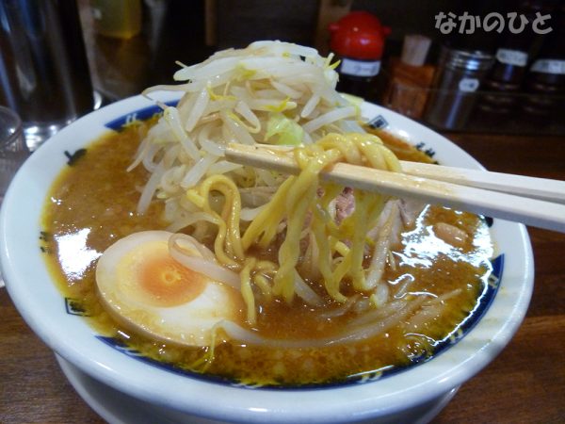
The miso ramen at pixel (x=262, y=234) sits 0.295 meters from the camera.
The soft boiled egg half at pixel (x=162, y=291) sits 0.271 meters from the camera.
The cabbage piece at pixel (x=283, y=130) sits 0.317 meters from the camera.
The surface at (x=482, y=199) sits 0.230 meters from the camera.
The surface at (x=4, y=65) sits 0.415 meters from the camera.
The surface at (x=54, y=21) sits 0.419 meters from the camera.
From the viewpoint of this photo, the surface at (x=185, y=242) is 0.290 meters away.
The miso ramen at pixel (x=262, y=234) and the soft boiled egg half at pixel (x=162, y=291) are 0.053 meters apart.
